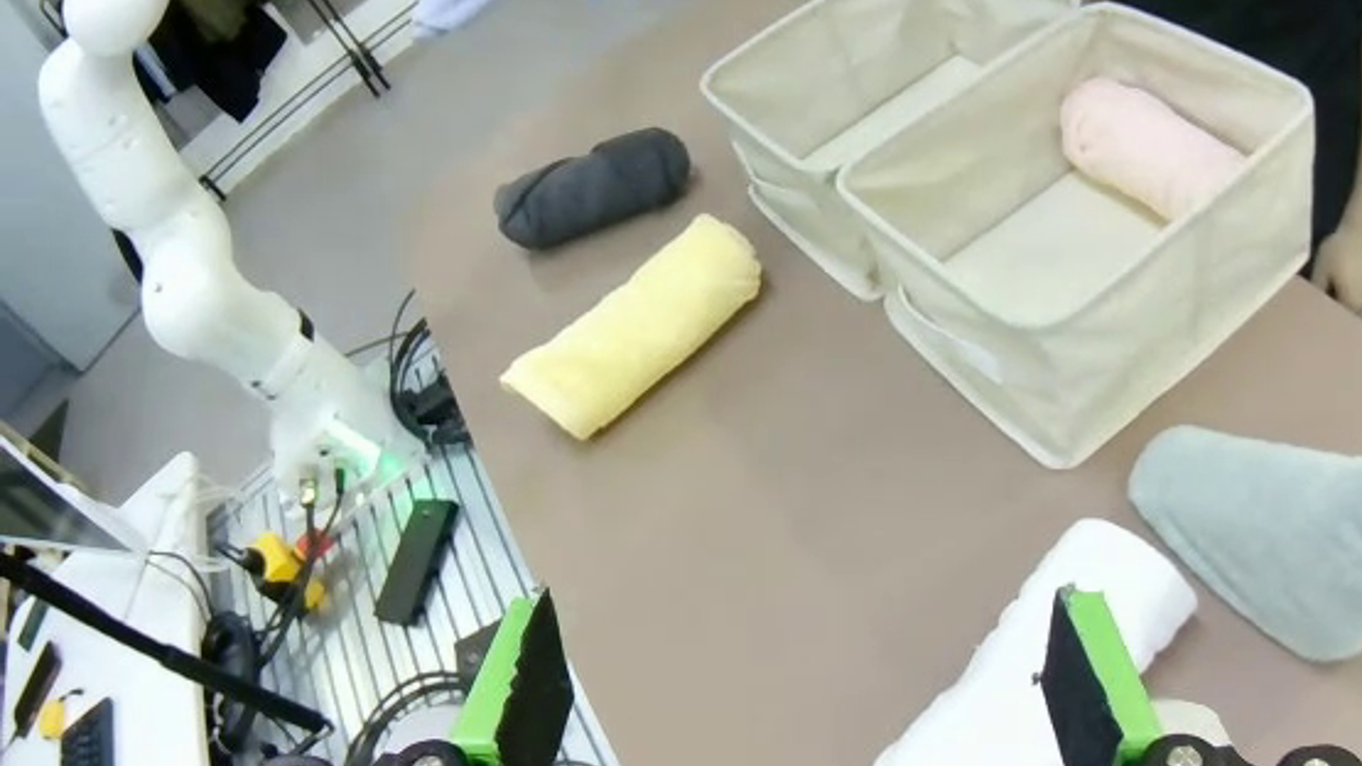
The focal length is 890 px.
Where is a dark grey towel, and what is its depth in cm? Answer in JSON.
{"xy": [634, 173], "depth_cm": 85.8}
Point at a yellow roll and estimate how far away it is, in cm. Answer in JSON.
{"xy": [592, 374], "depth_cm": 69.9}
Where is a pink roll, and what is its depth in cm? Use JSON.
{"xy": [1132, 143], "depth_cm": 62.4}
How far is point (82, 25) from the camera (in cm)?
58.2
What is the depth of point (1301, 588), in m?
0.386
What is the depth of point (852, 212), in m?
0.593
